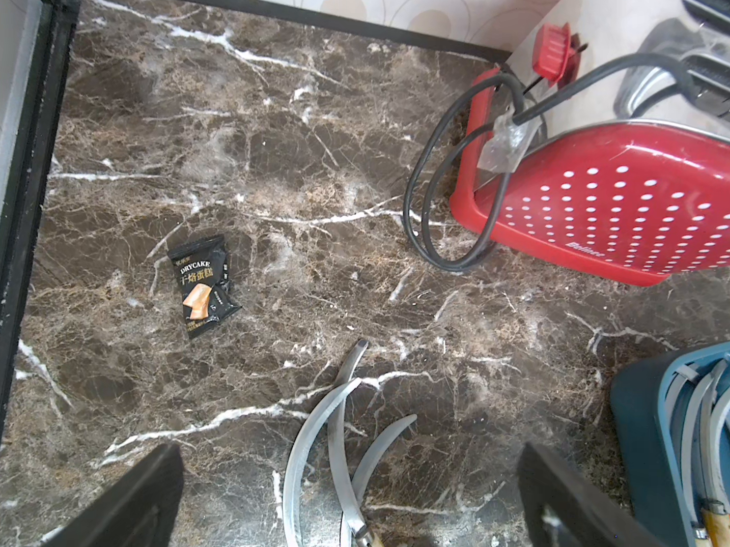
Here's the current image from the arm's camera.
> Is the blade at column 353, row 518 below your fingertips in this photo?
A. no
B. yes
B
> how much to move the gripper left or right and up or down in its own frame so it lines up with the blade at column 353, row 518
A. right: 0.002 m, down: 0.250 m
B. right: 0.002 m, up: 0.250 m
A
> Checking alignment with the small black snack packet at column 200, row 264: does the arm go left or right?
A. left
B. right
A
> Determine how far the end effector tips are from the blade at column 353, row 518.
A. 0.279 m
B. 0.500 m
A
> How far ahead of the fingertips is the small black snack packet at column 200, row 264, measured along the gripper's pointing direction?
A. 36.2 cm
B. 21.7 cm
B
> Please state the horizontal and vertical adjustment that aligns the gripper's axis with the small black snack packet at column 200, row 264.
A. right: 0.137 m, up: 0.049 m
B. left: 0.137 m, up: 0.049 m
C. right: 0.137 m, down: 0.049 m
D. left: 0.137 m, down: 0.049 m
D
